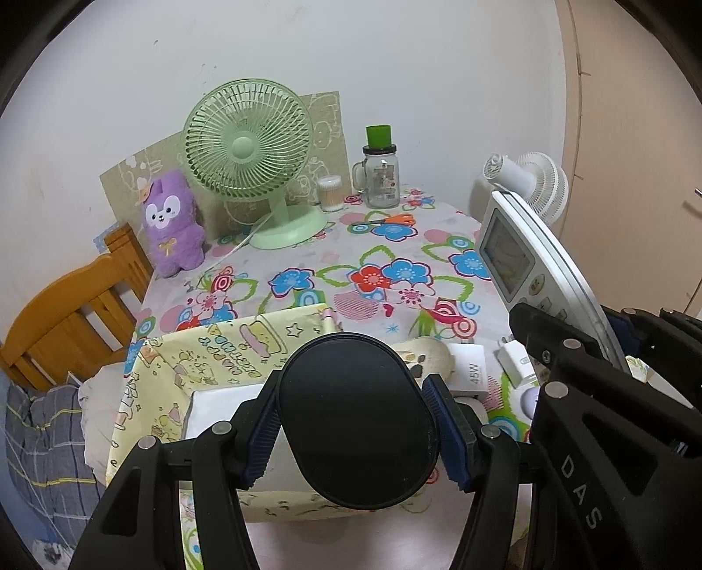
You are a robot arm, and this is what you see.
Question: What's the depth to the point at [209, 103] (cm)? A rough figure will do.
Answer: The depth is 27 centimetres.

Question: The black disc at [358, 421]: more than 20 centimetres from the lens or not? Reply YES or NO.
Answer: NO.

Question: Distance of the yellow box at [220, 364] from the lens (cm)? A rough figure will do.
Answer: I'd say 23 centimetres.

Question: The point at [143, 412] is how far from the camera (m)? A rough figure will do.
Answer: It's about 0.17 metres away.

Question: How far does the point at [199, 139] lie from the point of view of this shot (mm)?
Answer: I'd say 305 millimetres.

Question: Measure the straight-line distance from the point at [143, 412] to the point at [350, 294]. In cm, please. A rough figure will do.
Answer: Roughly 29 centimetres in a straight line.

